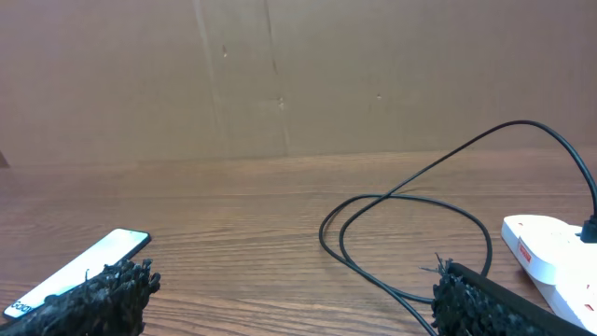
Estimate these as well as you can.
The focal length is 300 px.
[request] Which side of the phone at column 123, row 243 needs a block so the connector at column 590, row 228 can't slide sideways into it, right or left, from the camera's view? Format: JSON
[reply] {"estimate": "right"}
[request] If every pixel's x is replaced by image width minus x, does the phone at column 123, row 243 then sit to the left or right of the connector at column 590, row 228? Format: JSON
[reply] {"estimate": "right"}
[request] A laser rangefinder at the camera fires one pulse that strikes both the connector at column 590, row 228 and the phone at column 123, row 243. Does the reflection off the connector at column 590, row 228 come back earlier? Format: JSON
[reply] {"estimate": "yes"}
